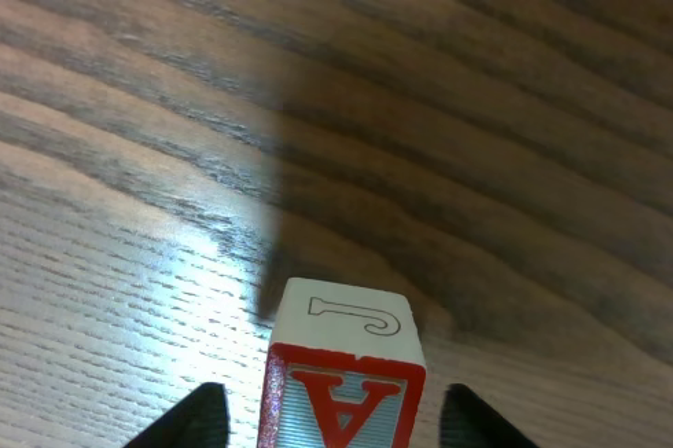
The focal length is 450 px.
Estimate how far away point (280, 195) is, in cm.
10.2
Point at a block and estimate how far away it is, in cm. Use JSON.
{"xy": [344, 384], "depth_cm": 8.1}
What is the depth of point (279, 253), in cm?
10.7
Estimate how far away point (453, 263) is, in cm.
10.6
